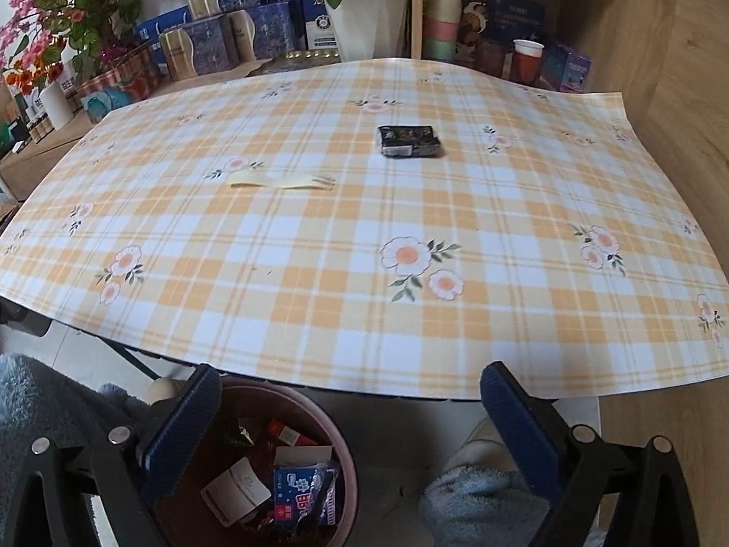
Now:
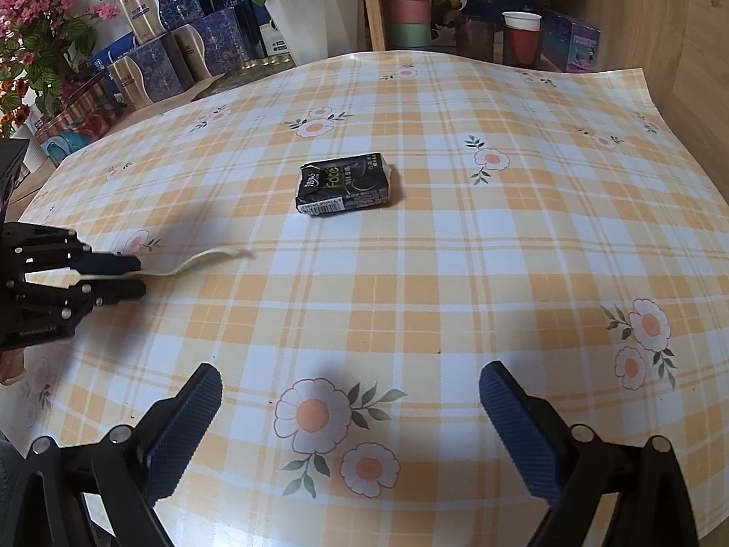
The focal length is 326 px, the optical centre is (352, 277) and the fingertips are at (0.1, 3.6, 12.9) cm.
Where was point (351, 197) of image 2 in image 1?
[417, 147]
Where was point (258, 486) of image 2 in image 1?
[373, 298]
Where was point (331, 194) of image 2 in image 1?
[404, 144]
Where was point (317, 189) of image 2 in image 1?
[394, 139]
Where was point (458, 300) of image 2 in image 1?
[484, 207]
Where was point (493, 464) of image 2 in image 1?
[517, 287]
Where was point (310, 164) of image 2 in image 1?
[385, 126]
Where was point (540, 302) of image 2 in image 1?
[532, 214]
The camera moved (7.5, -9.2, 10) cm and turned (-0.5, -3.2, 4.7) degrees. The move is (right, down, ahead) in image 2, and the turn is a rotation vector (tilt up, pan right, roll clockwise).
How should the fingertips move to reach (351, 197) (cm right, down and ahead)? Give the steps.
In image 1: (417, 147)
Lens distortion: too large to triangulate
Depth by eye: about 21.2 cm
Right of the camera = (x - centre x) * depth / focal length = (351 - 352) * 21.2 / 326 = -0.1 cm
Down from the camera = (y - centre y) * depth / focal length = (197 - 277) * 21.2 / 326 = -5.2 cm
Offset = (right, down, depth) - fingertips = (-0.1, -5.2, 21.2) - (0.1, 3.6, 12.9) = (-0.2, -8.8, 8.3) cm
Between the fingers? no
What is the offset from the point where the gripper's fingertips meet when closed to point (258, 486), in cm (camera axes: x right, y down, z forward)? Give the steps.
In image 1: (373, 298)
Lens distortion: too large to triangulate
Depth by eye: about 13.1 cm
Right of the camera: about -4.6 cm
Down from the camera: about 10.3 cm
Offset = (right, down, depth) - fingertips = (-4.6, 10.3, 13.1) - (0.1, 3.6, 12.9) = (-4.7, 6.7, 0.2) cm
Between the fingers? no
